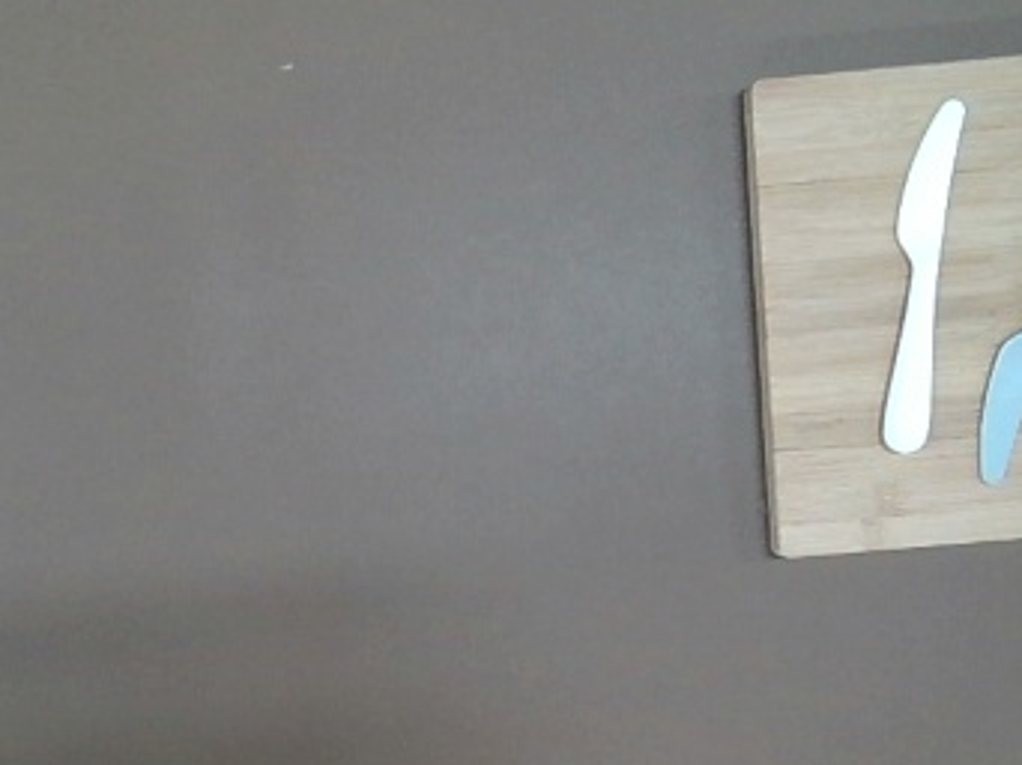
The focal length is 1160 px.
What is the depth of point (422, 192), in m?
0.59
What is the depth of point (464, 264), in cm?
59.1
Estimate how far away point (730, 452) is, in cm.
59.9
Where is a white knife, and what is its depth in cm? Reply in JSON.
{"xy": [930, 171], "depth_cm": 57.0}
